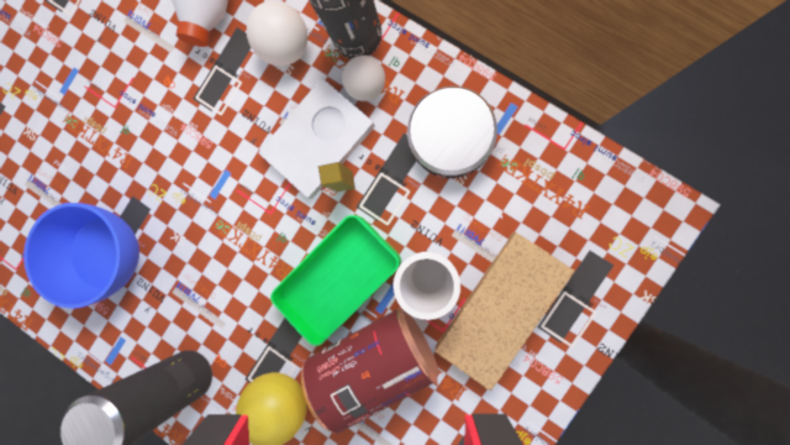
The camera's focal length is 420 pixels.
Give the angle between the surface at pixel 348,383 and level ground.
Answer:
8°
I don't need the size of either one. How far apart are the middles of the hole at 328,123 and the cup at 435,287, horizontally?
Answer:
18.5 cm
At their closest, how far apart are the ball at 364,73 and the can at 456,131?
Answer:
3.9 cm
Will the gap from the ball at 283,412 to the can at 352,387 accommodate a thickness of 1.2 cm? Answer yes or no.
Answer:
Yes
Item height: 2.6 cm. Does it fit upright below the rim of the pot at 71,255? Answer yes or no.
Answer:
Yes
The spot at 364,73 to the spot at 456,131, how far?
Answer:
10.3 cm
